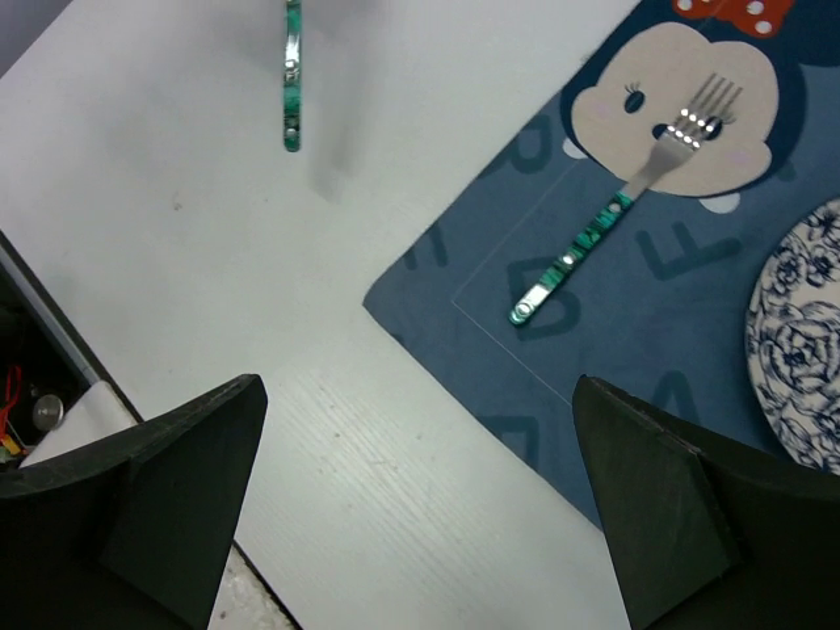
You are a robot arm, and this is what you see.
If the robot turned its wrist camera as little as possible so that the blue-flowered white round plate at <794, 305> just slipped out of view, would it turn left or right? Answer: left
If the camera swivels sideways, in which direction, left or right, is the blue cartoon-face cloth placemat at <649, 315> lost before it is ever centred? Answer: left
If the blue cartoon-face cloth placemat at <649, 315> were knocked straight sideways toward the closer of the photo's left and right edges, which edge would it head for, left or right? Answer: right
